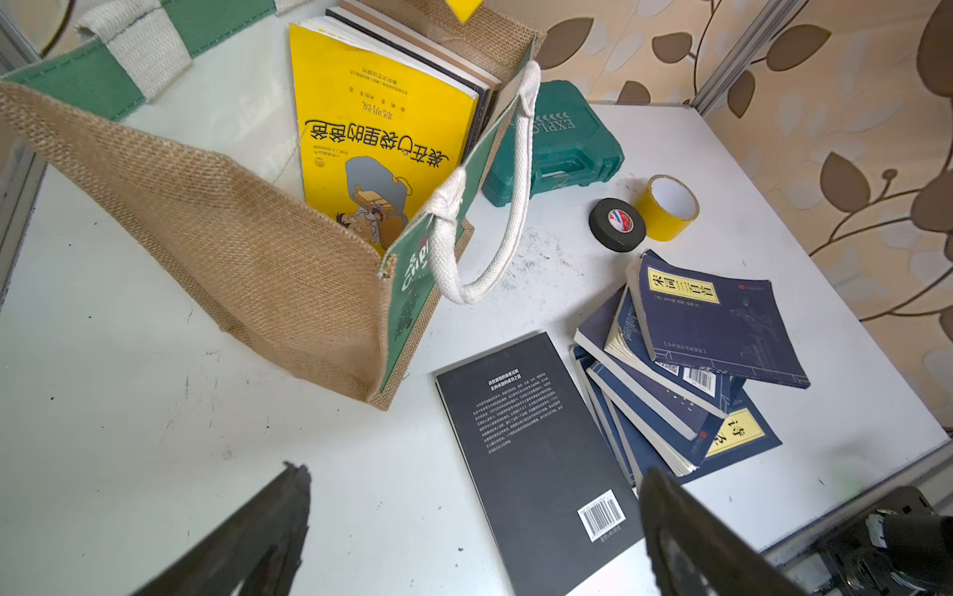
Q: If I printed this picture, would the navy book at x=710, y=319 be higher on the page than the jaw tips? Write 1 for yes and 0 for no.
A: 1.
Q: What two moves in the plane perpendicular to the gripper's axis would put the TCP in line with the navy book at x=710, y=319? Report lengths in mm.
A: In the tool frame, pointing the fingers straight at the navy book at x=710, y=319 calls for a shift of 274 mm to the right and 109 mm down.
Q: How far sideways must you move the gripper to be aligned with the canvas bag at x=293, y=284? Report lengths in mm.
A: Close to 97 mm to the left.
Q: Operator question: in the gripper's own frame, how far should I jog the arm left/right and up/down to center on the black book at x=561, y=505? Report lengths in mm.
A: Move the gripper 83 mm to the right and 225 mm down.
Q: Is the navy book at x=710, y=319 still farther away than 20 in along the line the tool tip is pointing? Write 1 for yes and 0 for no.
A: 0
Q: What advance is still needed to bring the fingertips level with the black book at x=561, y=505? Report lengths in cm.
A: Approx. 13.9 cm.
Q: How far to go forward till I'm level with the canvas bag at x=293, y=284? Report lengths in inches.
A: Around 3.9 in forward.
